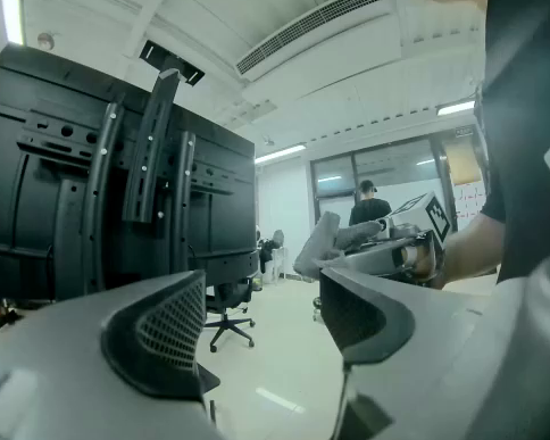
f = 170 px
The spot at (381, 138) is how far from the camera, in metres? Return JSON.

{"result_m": 2.951}

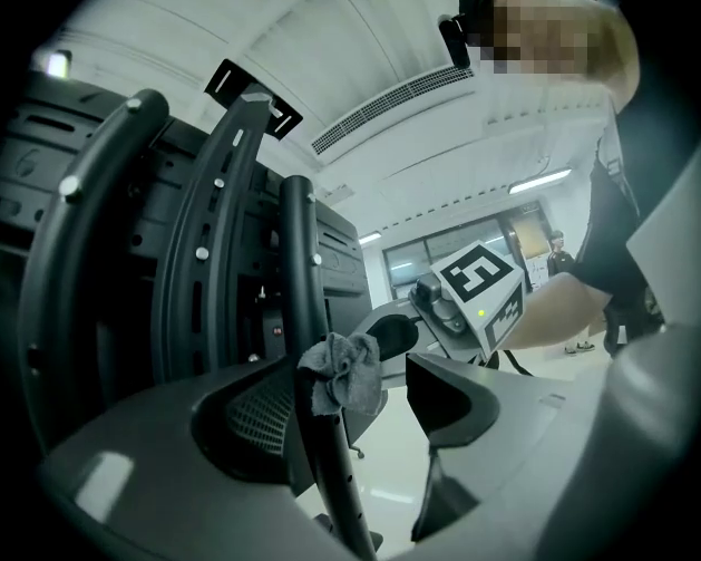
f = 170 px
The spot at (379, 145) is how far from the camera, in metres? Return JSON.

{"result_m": 1.186}

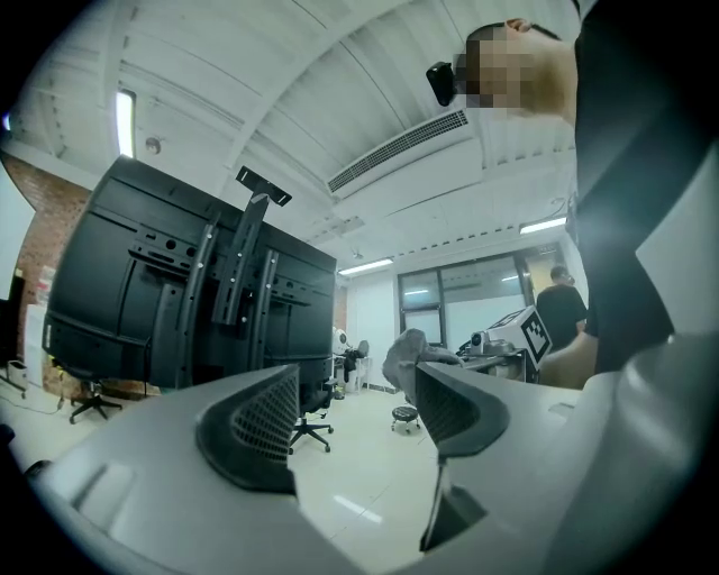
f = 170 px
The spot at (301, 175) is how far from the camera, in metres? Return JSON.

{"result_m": 1.725}

